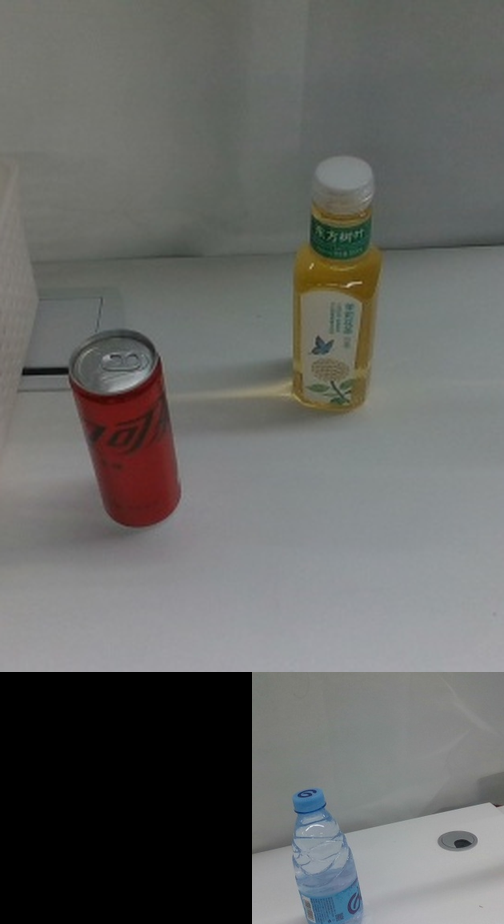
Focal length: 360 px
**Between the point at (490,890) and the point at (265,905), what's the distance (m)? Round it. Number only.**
0.29

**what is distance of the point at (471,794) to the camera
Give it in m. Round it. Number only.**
0.72

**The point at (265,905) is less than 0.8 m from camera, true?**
Yes

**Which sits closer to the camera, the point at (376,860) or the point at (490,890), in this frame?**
point at (490,890)

